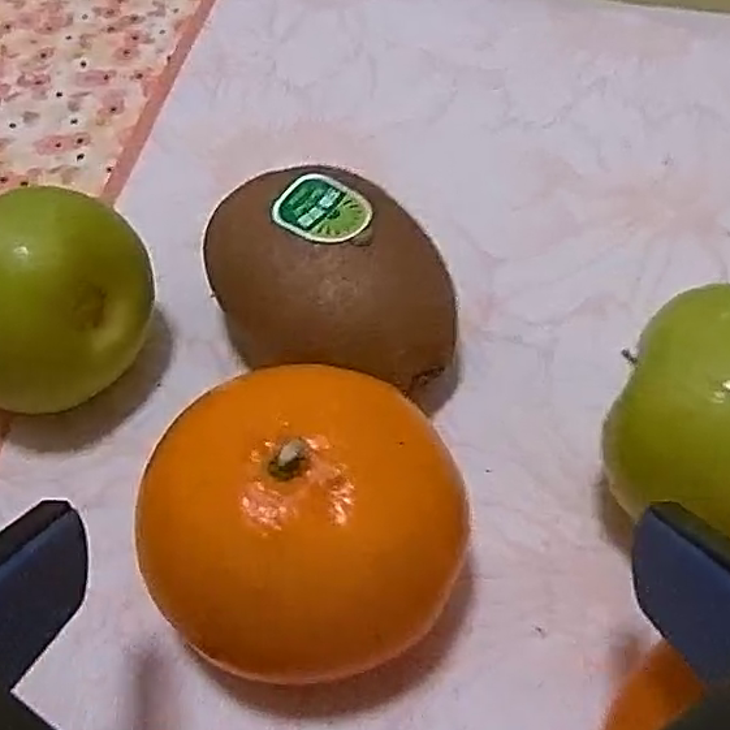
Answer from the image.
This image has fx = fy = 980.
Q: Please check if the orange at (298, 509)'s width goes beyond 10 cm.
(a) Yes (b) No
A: (b) No
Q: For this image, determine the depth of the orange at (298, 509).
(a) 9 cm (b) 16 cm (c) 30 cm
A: (b) 16 cm
